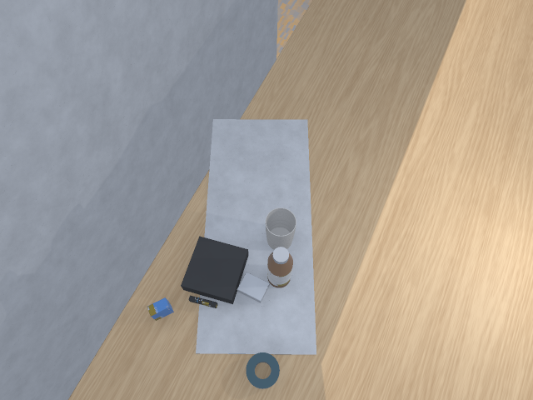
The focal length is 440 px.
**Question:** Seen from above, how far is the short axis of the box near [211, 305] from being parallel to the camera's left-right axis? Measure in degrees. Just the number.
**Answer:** 76

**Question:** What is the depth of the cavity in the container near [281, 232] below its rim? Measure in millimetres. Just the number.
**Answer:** 96

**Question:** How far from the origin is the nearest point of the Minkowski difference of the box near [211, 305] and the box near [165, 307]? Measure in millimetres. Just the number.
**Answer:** 38

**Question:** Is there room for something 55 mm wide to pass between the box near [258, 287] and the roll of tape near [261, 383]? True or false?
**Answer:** True.

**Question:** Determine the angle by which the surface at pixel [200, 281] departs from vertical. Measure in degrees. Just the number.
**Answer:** 90

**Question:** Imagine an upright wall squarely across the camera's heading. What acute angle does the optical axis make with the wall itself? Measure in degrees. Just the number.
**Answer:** 26

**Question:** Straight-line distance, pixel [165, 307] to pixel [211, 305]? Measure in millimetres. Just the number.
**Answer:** 94

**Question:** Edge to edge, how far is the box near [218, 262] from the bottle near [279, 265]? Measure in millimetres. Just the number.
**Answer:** 52

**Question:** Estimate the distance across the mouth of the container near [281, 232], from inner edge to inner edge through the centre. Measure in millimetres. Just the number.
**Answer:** 60

